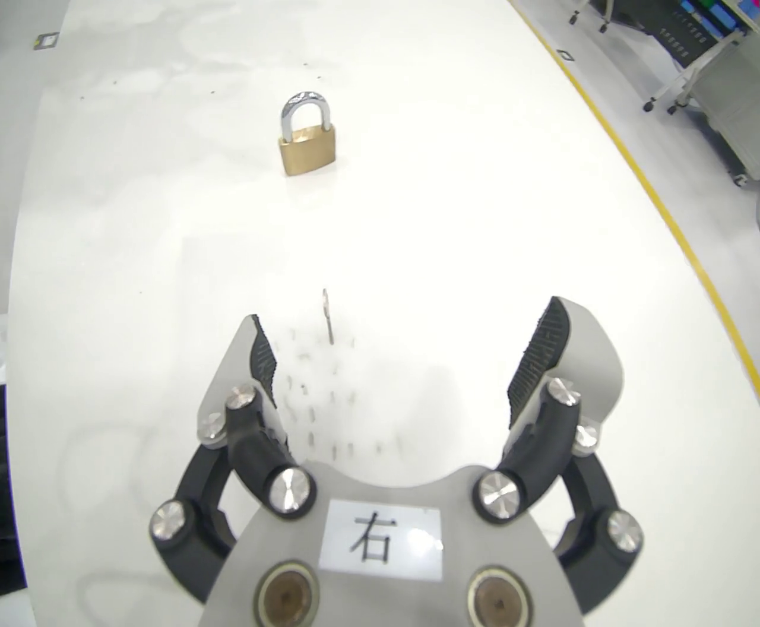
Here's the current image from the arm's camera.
Prompt: Give an estimate of the overall length of the brass padlock. I need it in mm. Just the number.
Response: 59

Prompt: Looking at this photo, what's the depth of the brass padlock in mm? Just the number.
Response: 218

